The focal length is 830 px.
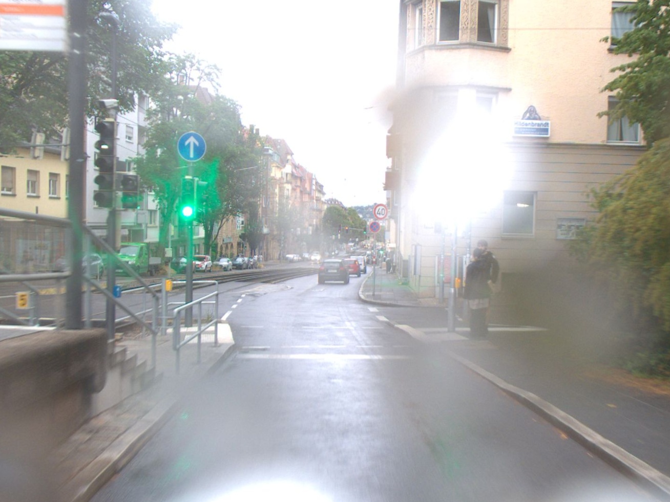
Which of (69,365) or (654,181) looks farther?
(654,181)

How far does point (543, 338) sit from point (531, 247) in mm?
14084

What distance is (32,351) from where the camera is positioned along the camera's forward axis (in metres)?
5.47

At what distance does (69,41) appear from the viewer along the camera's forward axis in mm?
7280

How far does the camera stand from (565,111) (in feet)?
93.9

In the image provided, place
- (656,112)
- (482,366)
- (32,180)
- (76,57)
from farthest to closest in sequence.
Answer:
(32,180) → (656,112) → (482,366) → (76,57)

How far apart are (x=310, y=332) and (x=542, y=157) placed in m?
14.9

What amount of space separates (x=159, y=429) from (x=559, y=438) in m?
3.54

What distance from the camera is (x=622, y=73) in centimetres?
2310

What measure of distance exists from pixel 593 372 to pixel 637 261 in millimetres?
1544

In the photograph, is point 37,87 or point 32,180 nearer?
point 37,87

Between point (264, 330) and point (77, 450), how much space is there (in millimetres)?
11037

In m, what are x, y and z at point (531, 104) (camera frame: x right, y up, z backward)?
(6.85, 4.88, -28.57)

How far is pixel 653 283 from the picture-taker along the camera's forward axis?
372 inches

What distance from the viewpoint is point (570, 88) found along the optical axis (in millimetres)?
28554

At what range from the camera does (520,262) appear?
28.9 metres

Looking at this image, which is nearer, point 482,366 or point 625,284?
point 625,284

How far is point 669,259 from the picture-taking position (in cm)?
1035

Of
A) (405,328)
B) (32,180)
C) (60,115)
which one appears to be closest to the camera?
(405,328)

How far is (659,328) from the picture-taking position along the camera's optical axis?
10.8 metres

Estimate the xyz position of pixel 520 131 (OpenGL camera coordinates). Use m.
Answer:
(6.46, 3.95, -28.61)

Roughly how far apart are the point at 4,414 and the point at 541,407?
5.39 meters

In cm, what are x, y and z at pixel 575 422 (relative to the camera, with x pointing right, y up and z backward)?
(220, -149, -745)
